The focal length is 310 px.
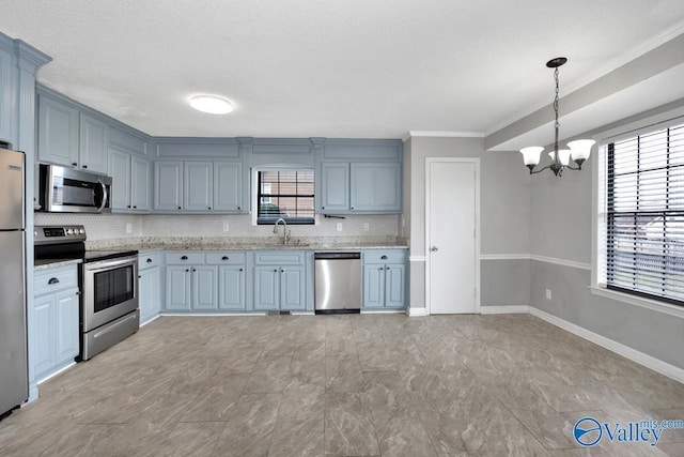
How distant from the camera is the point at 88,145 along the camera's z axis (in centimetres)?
330

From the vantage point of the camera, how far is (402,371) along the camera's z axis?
2.68 metres

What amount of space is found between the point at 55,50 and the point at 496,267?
5113mm

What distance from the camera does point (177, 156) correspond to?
14.8ft

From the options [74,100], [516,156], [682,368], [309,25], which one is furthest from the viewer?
[516,156]

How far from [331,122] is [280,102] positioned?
82 cm

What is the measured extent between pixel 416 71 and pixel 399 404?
258cm

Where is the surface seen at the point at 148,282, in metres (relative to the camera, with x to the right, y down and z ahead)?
(-2.47, 0.68, 3.92)

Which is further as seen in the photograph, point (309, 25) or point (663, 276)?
point (663, 276)

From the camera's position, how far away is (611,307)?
10.3ft

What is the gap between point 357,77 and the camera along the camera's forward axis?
2.65 metres

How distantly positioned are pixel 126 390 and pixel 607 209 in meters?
4.81

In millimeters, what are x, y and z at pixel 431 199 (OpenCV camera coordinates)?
(1240, -401, 4285)

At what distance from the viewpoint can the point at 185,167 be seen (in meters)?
4.51

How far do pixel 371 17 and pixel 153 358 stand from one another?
338cm

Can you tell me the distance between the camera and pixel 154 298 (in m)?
4.07

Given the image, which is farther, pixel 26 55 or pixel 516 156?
pixel 516 156

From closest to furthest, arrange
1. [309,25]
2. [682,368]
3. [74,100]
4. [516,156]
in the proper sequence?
[309,25]
[682,368]
[74,100]
[516,156]

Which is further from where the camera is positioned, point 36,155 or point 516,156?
point 516,156

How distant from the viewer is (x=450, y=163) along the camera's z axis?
14.1 feet

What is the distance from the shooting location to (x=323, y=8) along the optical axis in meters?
1.79

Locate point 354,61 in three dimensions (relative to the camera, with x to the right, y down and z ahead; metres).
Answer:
(0.09, -1.29, 2.38)

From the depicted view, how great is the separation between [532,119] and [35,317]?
16.0 feet
